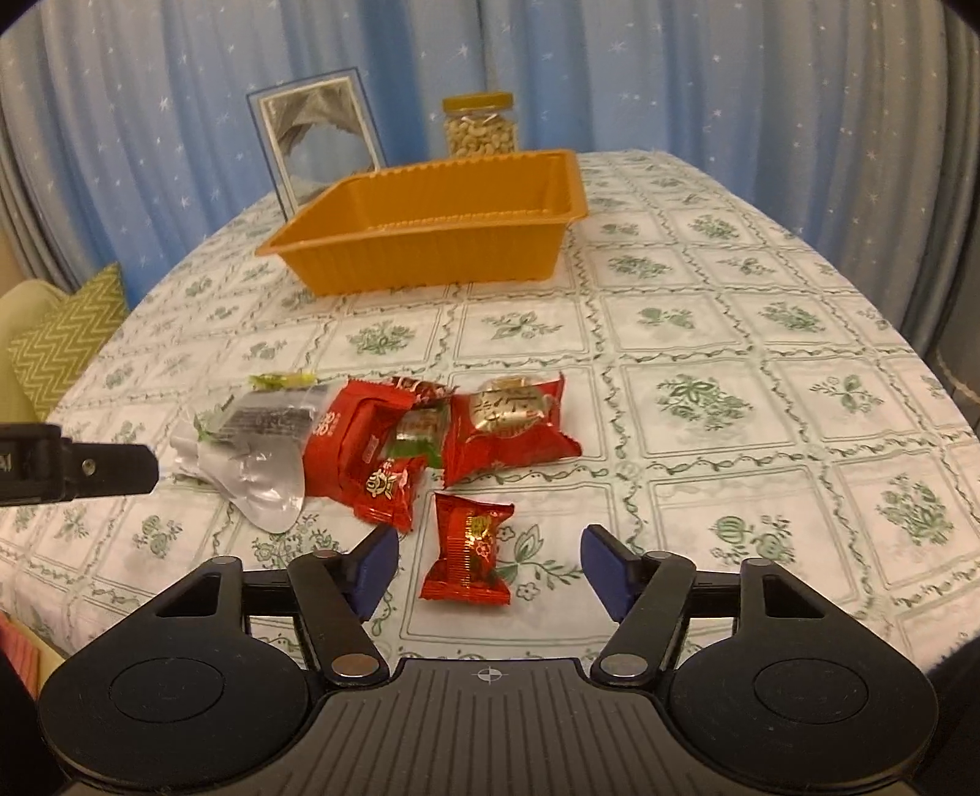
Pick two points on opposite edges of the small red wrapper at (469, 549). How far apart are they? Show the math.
Real size: about 3.9 cm
Edge pixels: (464, 601), (474, 501)
Size in the image = sqrt((474 - 464)^2 + (601 - 501)^2) = 100 px
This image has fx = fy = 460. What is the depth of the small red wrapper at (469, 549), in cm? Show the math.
Depth = focal length * real size / size in the image = 460 * 3.9 / 100 = 17.9 cm
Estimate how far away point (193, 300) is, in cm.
44.5
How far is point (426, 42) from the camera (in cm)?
59.3
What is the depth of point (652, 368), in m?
0.252
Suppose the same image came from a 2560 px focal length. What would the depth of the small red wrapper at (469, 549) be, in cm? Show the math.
Depth = focal length * real size / size in the image = 2560 * 3.9 / 100 = 99.8 cm
